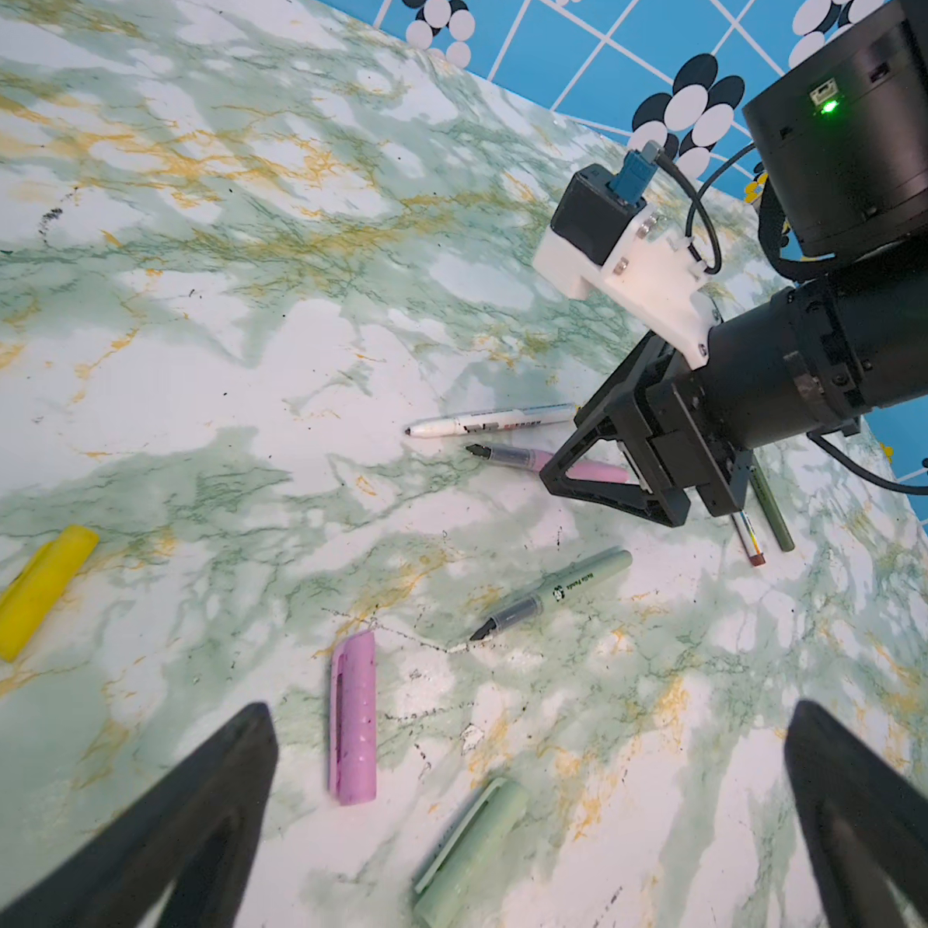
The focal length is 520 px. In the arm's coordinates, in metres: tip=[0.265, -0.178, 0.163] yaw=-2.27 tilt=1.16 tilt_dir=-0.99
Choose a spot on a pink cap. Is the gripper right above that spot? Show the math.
Pink cap: pixel (353, 716)
Where the gripper would land: (306, 777)
Gap right in the picture ≈ 0.012 m
Gap up in the picture ≈ 0.019 m
Picture right, in the arm's axes = (cos(yaw), sin(yaw)) = (cos(-2.27), sin(-2.27)) = (-0.644, -0.765)
Picture up, in the arm's axes = (-sin(yaw), cos(yaw)) = (0.765, -0.644)
Move = gap right * picture right + gap up * picture up = 0.012 * (-0.644, -0.765) + 0.019 * (0.765, -0.644) = (0.007, -0.021) m
New position = tip + move = (0.265, -0.178) + (0.007, -0.021) = (0.272, -0.199) m
Length of the move = sqrt(0.007^2 + (-0.021)^2) = 0.022 m
Lined up (within 0.02 m)? 0.022 >= 0.02, so no
